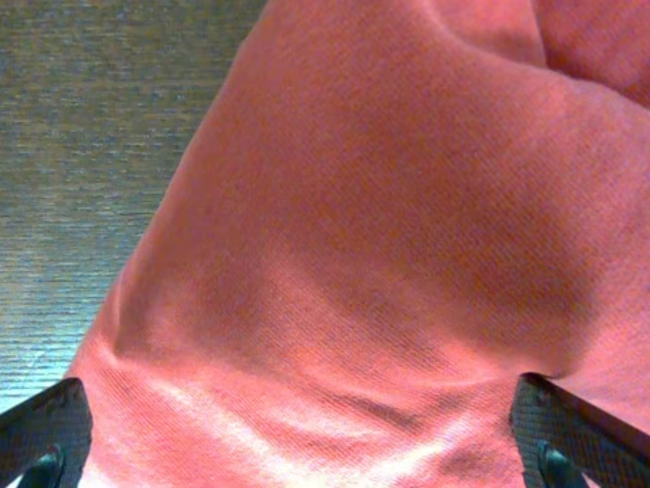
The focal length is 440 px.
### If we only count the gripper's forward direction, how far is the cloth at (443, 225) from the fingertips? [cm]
2.1 cm

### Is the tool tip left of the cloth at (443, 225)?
yes

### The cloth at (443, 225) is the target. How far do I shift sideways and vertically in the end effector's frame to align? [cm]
right: 3.2 cm, up: 3.2 cm

